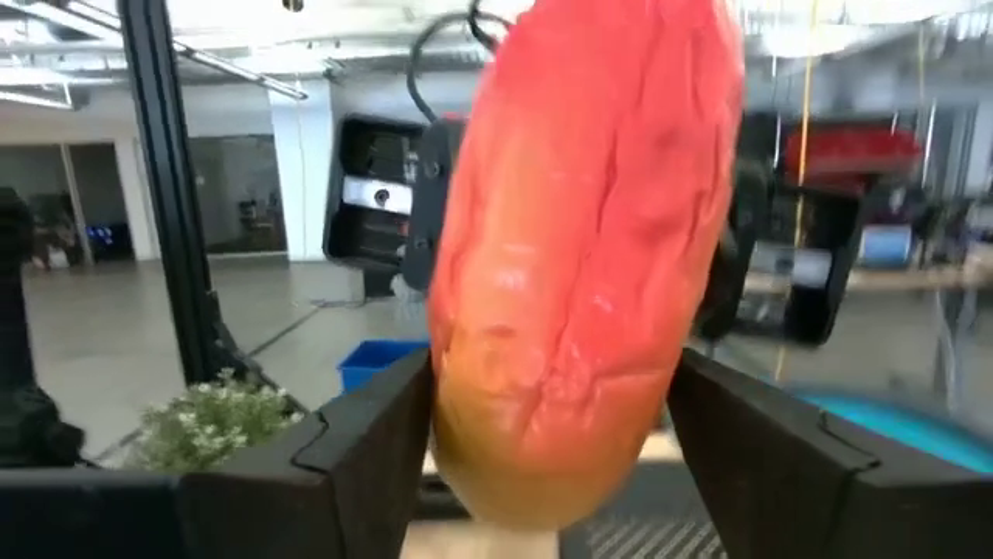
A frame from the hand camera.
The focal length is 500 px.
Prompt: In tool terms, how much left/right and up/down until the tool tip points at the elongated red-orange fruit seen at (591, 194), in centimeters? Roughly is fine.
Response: right: 0, up: 4

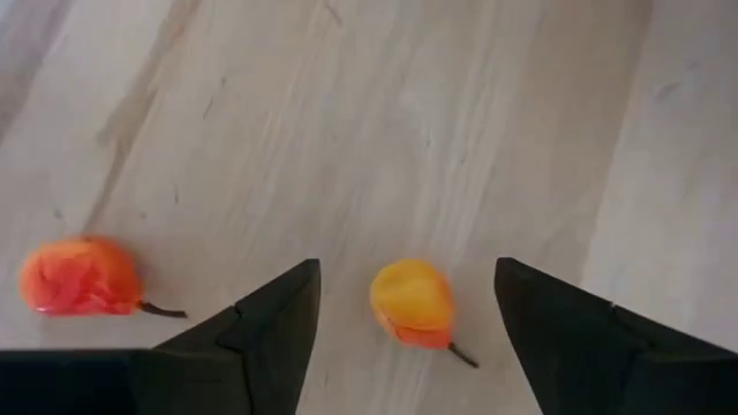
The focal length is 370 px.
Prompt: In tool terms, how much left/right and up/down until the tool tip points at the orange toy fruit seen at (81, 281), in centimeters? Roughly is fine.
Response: left: 10, down: 1

